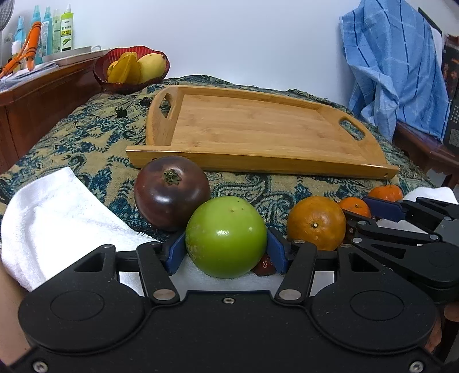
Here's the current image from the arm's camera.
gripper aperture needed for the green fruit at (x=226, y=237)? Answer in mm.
51 mm.

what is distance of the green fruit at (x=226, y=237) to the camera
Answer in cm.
12.1 cm.

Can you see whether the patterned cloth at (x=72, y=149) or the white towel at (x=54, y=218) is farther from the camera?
The patterned cloth.

